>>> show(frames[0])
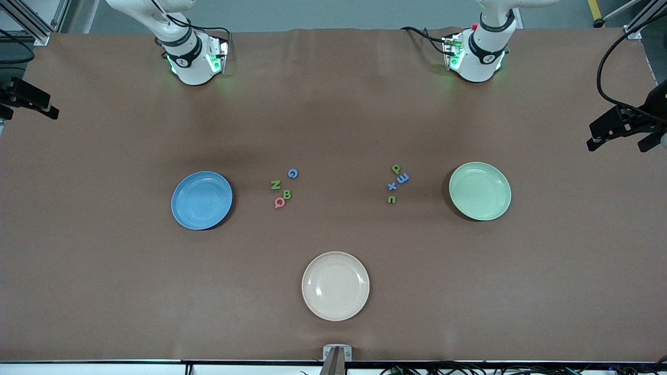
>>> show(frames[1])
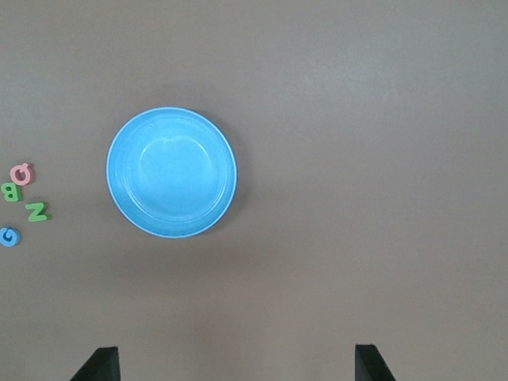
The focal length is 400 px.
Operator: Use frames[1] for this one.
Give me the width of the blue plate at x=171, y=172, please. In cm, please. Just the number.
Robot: 19.9
